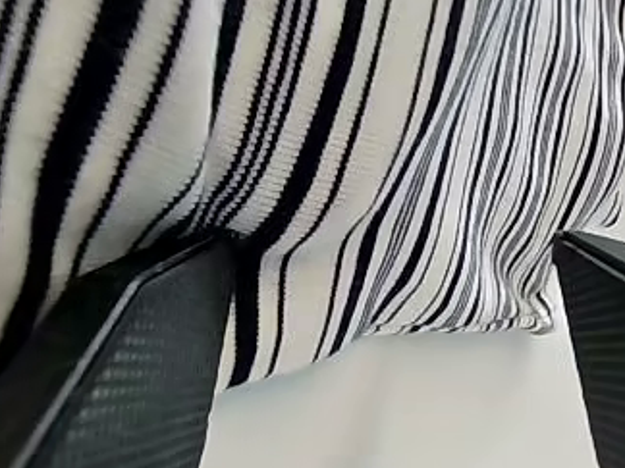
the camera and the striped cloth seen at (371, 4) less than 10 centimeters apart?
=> Yes.
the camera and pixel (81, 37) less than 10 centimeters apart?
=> Yes.
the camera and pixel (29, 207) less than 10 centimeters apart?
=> Yes.
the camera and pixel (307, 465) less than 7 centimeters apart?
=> No.
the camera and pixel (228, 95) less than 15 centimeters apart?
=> Yes.
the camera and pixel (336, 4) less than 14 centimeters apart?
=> Yes.
